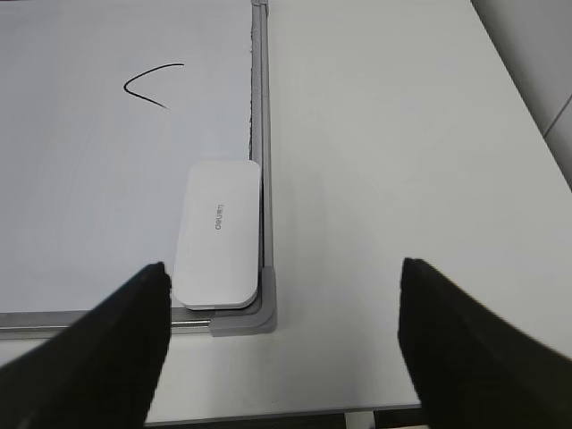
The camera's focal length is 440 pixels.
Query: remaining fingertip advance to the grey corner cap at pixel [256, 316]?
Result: 0.149 metres.
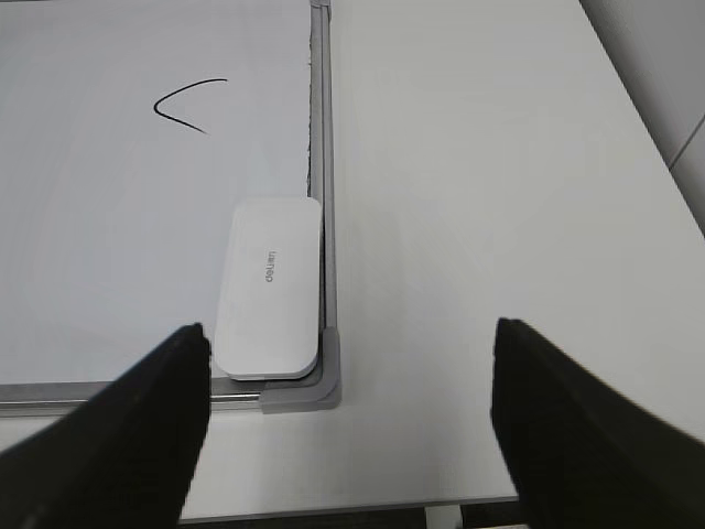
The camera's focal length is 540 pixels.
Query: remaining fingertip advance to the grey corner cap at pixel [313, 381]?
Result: 0.155 metres.
